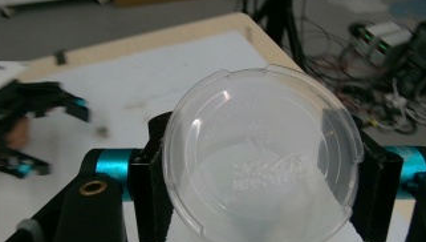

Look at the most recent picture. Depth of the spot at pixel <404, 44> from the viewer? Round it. It's about 1.5 meters away.
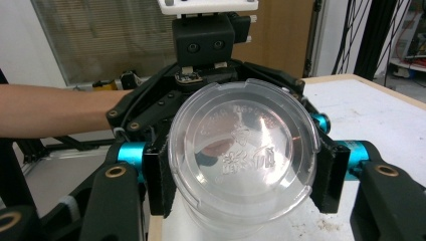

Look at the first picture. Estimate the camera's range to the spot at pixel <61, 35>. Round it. I'd estimate 1.7 meters.
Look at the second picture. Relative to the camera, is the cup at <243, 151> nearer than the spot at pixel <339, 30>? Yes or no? Yes.
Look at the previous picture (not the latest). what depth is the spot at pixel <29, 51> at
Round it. I'd say 1.6 meters.
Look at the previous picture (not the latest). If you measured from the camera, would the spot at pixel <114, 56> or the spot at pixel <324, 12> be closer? That would be the spot at pixel <114, 56>.
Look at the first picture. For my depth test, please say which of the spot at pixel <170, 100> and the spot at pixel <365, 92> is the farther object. My answer is the spot at pixel <365, 92>.
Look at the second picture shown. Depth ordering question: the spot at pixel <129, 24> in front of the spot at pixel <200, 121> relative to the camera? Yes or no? No.
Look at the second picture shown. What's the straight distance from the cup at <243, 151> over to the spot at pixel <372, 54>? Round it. About 1.5 meters apart.
